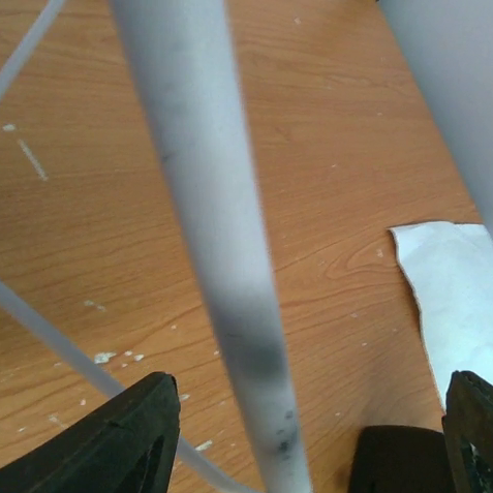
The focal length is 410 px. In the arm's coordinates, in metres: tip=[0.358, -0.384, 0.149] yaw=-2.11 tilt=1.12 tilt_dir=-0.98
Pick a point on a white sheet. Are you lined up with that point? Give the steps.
White sheet: at (474, 310)
Spot straight below the gripper: (300, 399)
Gap right in the picture: about 0.332 m
Gap up in the picture: about 0.137 m
Picture right, in the arm's axes = (cos(yaw), sin(yaw)) = (cos(-2.11), sin(-2.11)) = (-0.513, -0.858)
Picture up, in the arm's axes = (-sin(yaw), cos(yaw)) = (0.858, -0.513)
Move = gap right * picture right + gap up * picture up = 0.332 * (-0.513, -0.858) + 0.137 * (0.858, -0.513) = (-0.053, -0.355) m
Goal = tip + move = (0.358, -0.384) + (-0.053, -0.355) = (0.305, -0.739) m
Length of the move = sqrt((-0.053)^2 + (-0.355)^2) = 0.359 m
Lined up (within 0.02 m)? 0.359 >= 0.02, so no
